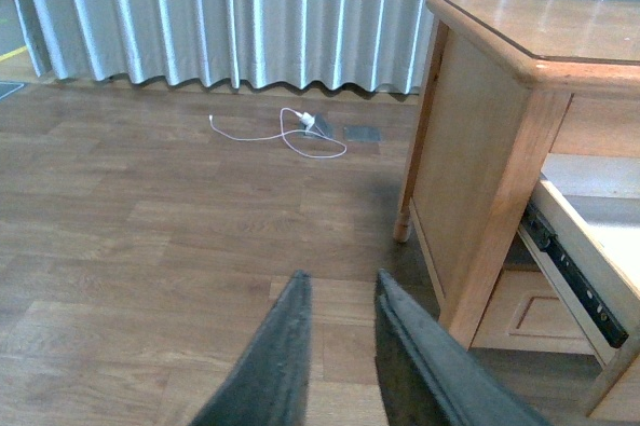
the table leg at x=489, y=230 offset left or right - 209 mm right
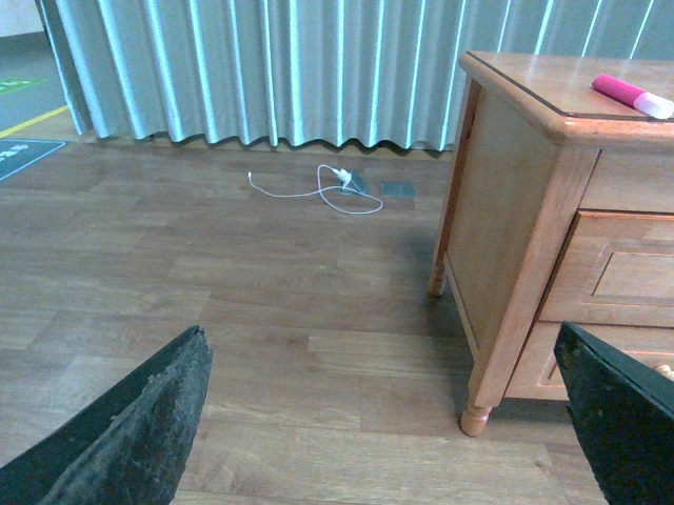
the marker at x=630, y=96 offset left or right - 273 mm right
